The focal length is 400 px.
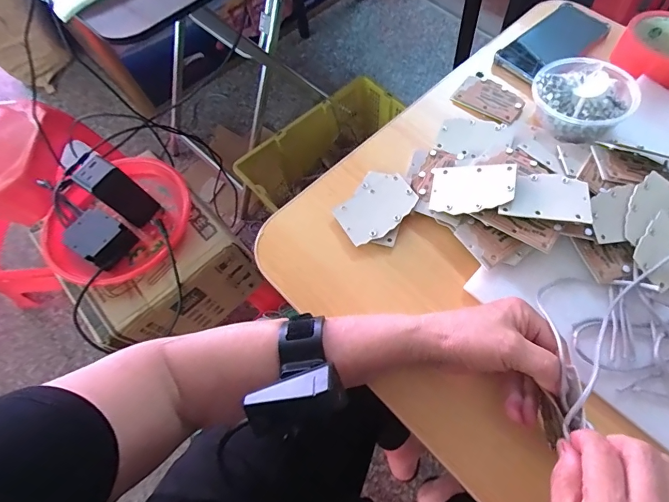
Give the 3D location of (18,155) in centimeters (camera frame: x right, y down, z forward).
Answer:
(-62.2, -19.4, 86.7)

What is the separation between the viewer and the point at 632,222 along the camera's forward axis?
1.175 ft

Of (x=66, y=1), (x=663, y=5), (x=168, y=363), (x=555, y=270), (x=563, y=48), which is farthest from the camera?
(x=663, y=5)

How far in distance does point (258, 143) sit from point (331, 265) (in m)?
0.764

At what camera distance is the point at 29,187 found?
85.3 cm

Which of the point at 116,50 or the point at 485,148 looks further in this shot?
the point at 116,50

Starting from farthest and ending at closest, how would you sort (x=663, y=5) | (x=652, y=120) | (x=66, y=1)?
(x=663, y=5) → (x=66, y=1) → (x=652, y=120)

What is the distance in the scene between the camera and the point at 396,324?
327mm

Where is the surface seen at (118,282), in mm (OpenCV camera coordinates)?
(-348, 49, 707)

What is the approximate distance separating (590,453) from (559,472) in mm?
33

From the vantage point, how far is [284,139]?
1098 mm

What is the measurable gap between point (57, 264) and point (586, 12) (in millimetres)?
887

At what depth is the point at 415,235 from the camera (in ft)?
1.368

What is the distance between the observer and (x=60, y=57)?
1.519m

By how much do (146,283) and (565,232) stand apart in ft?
2.078

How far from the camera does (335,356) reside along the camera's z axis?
32.4cm

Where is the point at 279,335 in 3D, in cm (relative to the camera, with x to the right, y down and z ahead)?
(-4.2, 6.8, 33.9)

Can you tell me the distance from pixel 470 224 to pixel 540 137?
14.1 centimetres

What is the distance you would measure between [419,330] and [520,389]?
10.0cm

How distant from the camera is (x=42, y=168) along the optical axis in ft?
2.893

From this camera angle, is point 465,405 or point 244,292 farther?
point 244,292

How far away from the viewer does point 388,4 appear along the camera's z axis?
160.3 cm

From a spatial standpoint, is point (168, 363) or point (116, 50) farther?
point (116, 50)
